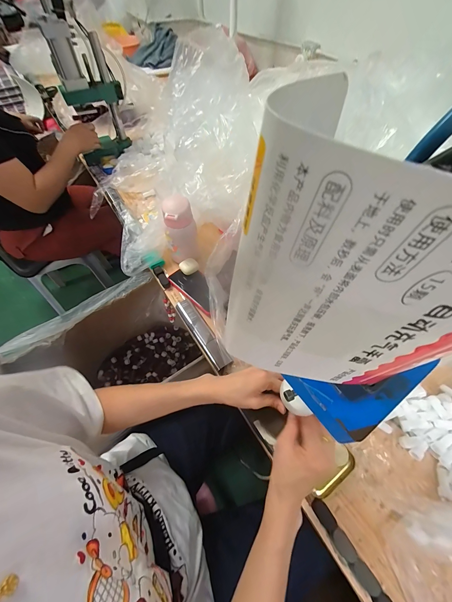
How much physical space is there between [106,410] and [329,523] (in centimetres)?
38.0

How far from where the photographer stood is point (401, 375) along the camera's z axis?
0.622 ft

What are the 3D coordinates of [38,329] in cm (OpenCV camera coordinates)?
(-50.5, 7.7, 65.4)

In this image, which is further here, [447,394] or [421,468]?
[447,394]

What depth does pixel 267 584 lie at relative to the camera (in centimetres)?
27.2

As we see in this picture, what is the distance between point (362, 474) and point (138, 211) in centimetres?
84.8

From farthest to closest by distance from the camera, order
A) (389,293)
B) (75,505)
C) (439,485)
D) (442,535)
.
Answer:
1. (439,485)
2. (442,535)
3. (75,505)
4. (389,293)

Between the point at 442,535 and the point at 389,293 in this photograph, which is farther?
the point at 442,535

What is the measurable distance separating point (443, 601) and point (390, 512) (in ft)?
0.326

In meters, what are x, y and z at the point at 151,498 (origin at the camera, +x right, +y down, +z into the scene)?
(-0.123, 0.326, 0.400)

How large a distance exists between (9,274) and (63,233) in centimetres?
108.4

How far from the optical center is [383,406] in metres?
0.179

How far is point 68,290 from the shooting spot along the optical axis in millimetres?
1417

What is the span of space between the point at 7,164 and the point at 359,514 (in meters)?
1.146

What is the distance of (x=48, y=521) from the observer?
19.7 centimetres

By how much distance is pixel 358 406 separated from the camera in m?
0.178

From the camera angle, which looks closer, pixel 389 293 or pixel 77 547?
pixel 389 293

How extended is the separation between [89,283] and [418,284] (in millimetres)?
1667

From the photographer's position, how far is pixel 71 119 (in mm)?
1093

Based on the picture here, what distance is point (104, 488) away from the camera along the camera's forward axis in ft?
0.835

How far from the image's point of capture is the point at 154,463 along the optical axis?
0.480 m

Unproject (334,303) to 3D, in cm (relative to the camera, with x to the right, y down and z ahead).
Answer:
(3.8, 0.1, 8.6)

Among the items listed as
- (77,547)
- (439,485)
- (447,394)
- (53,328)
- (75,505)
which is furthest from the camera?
(53,328)
